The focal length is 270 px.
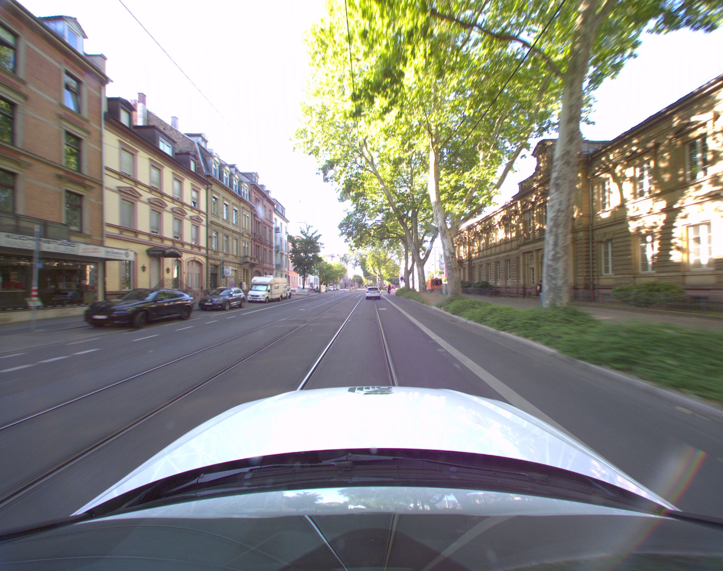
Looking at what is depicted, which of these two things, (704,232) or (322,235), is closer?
(704,232)

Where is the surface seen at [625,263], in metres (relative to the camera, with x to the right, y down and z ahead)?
(16.10, -1.25, 16.81)

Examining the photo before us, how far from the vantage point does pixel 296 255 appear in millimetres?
50504

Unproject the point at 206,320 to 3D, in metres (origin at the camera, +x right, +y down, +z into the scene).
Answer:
(-8.19, 1.84, 13.83)

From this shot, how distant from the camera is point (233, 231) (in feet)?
110

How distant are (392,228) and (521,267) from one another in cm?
1636

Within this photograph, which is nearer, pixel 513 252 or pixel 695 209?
pixel 695 209

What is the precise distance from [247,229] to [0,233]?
27.2m

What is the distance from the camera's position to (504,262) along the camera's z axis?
105ft

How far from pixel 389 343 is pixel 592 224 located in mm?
20165

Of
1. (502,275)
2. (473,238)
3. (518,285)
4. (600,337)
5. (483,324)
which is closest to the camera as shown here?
(600,337)

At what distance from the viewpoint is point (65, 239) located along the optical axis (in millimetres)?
13461

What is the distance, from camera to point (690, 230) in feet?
45.0

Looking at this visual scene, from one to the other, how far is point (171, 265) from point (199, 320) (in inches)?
495

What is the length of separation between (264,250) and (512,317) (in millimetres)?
42100

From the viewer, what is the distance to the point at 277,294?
30894 mm

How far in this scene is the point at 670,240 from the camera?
1425 cm

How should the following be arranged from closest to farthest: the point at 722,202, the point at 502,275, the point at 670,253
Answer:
the point at 722,202, the point at 670,253, the point at 502,275

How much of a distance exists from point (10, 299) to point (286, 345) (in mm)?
16868

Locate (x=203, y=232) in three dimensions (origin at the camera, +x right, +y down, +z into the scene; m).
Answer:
(-16.58, -5.21, 27.52)

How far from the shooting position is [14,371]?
535 centimetres

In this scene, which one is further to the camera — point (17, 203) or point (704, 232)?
point (704, 232)

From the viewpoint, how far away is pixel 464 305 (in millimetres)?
13573
